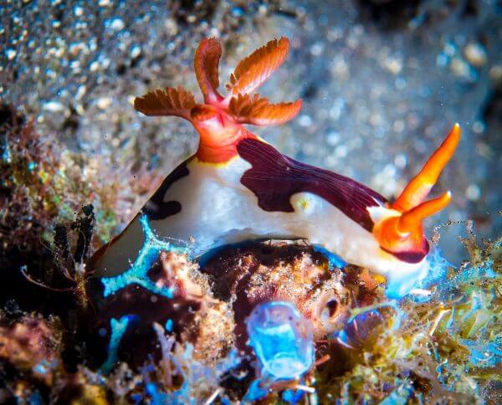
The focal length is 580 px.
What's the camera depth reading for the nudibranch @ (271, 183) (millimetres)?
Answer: 59
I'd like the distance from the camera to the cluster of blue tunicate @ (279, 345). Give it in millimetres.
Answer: 46
